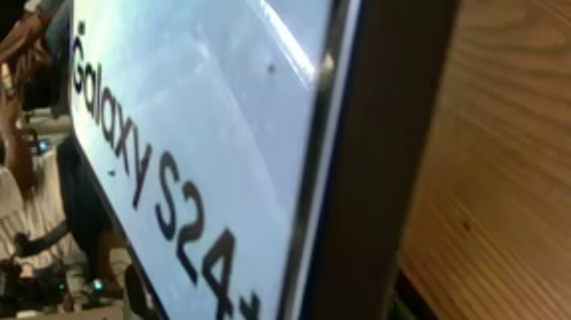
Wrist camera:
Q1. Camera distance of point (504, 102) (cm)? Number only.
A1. 39.3

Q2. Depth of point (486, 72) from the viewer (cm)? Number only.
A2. 40.3

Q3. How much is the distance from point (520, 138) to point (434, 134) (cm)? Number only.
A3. 6.6

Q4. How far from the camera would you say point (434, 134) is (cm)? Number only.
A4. 44.3

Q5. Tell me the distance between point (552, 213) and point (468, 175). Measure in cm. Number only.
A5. 5.9

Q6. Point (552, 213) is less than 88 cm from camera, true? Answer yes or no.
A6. Yes.

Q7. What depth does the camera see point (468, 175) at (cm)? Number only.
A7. 42.1

